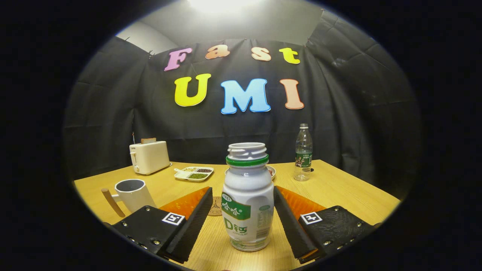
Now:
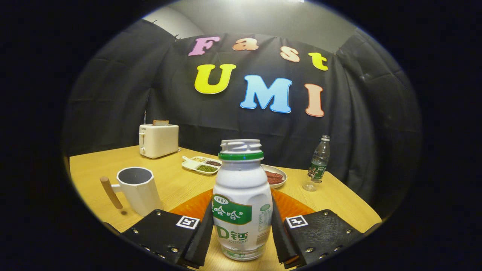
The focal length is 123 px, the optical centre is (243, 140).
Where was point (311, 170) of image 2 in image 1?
[297, 160]
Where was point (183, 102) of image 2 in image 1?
[167, 117]
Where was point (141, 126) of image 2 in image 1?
[130, 146]
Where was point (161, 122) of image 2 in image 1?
[149, 140]
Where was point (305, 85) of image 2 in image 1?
[281, 81]
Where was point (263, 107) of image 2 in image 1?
[243, 109]
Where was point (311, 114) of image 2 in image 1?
[291, 108]
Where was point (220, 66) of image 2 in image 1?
[196, 77]
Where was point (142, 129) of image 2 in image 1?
[132, 148]
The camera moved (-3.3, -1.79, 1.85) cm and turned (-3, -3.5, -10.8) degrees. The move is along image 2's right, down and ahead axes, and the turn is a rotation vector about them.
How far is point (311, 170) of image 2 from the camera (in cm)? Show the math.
Same point in image 1: (297, 160)
Lens distortion: too large to triangulate
Estimated depth: about 35.9 cm
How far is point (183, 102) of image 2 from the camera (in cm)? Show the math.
Same point in image 1: (167, 117)
Lens distortion: too large to triangulate
Estimated depth: about 74.8 cm
